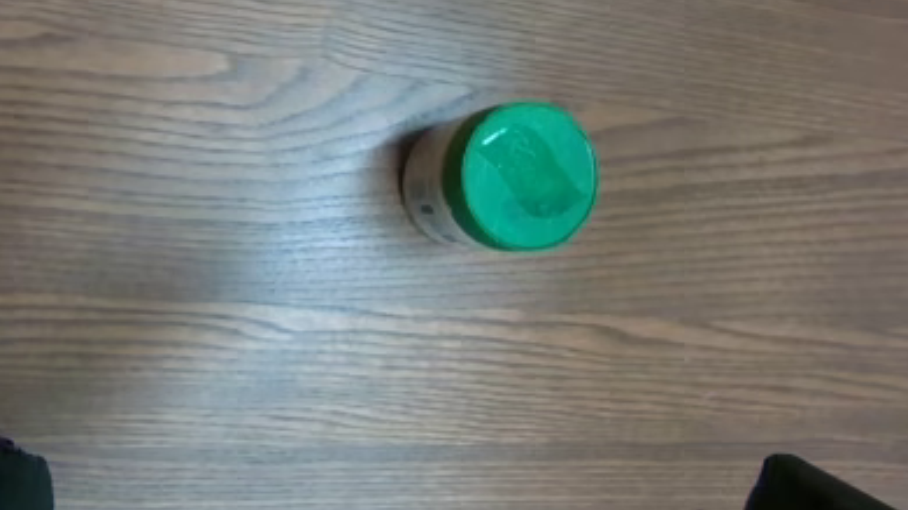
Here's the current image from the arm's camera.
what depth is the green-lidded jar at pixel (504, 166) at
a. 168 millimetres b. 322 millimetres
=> b
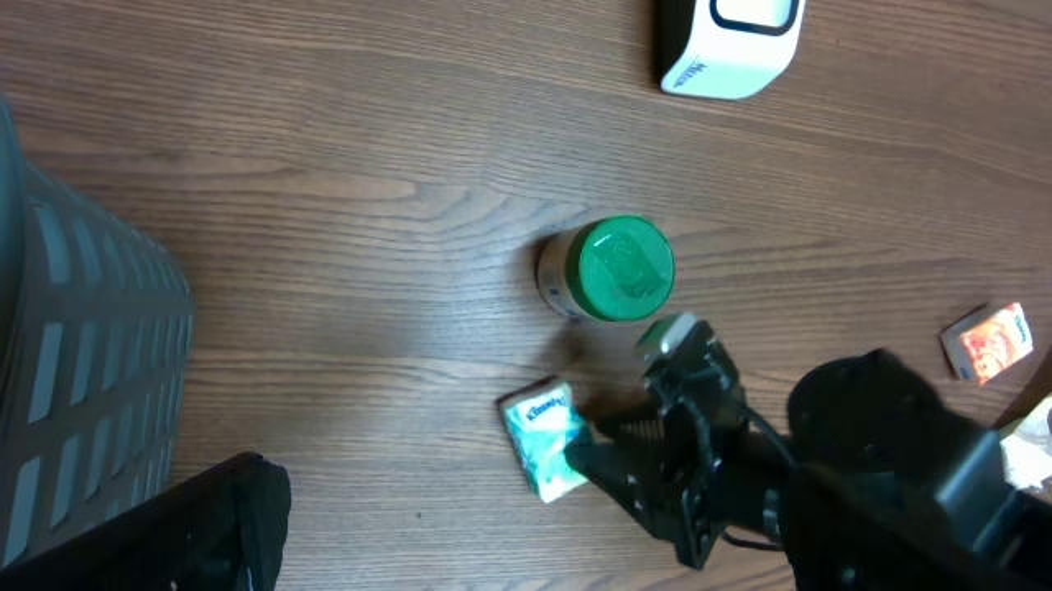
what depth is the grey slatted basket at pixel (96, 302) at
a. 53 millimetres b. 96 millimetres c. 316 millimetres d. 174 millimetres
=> d
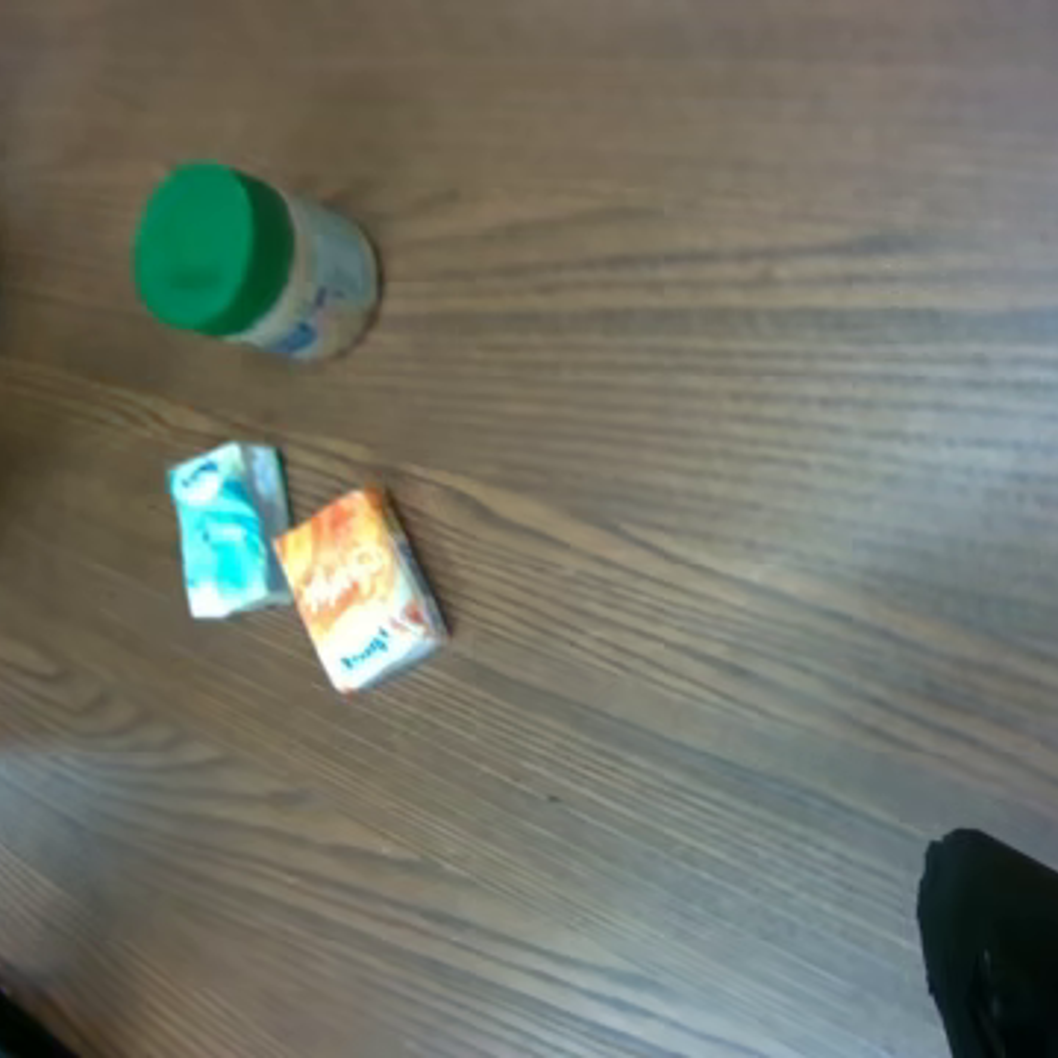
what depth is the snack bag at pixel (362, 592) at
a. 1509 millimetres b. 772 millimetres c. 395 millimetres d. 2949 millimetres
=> c
